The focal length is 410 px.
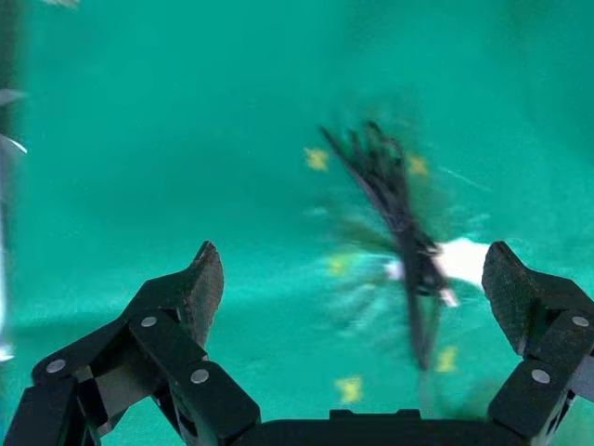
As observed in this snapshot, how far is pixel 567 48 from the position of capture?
0.975ft

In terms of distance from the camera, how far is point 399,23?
287mm

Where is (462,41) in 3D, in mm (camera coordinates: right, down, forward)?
(122, -133, 290)

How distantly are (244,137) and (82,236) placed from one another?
11.2cm

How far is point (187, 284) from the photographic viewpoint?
0.117 m

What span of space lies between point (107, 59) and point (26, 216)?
0.108 m

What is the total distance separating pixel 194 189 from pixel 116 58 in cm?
9.8

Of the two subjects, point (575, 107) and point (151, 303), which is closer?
point (151, 303)

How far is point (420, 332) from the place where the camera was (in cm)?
25.0

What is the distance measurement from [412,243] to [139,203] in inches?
6.74

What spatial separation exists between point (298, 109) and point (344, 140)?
3.7 cm

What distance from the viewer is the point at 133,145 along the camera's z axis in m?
0.255

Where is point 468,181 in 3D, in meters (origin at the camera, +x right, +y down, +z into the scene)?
(0.118, -0.028, 0.270)

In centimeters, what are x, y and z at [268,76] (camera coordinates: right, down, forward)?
(-1.8, -9.7, 27.1)

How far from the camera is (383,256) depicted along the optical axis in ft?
0.840

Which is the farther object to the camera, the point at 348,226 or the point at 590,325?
the point at 348,226

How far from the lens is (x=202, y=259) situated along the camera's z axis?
0.431ft

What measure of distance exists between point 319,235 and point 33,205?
0.551ft

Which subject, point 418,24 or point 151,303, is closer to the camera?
point 151,303

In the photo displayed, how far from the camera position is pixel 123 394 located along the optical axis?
0.099 m

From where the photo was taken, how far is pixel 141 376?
102 millimetres
